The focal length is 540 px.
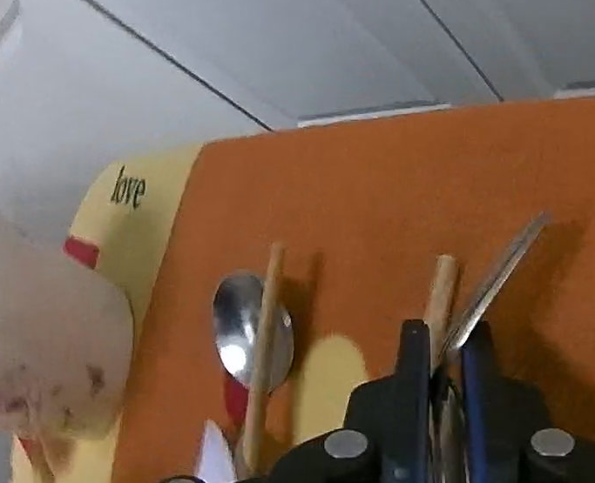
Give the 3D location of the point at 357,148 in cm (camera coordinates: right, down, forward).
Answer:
(2.2, -3.4, 19.6)

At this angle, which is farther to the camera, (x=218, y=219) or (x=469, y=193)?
(x=218, y=219)

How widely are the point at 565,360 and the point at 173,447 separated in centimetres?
16.4

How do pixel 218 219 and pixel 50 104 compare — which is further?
pixel 50 104

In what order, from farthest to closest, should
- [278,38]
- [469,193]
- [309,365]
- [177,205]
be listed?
[278,38], [177,205], [309,365], [469,193]

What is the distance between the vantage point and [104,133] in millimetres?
754

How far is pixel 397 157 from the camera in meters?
0.180

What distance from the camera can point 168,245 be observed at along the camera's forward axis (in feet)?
0.888

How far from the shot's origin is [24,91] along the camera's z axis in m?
0.660

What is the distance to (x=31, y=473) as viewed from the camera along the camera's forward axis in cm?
32.4

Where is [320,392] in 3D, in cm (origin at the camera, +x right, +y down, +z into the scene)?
(0.6, 4.8, 16.8)

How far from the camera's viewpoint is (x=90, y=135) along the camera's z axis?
0.738 m

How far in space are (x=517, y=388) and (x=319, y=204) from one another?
0.118 metres

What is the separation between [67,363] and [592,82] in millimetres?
570

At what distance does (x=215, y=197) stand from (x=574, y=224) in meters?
0.170

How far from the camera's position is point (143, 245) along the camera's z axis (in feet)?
0.960

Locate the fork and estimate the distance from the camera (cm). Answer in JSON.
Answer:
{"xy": [496, 271], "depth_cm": 12.7}

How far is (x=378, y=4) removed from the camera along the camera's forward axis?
0.530m
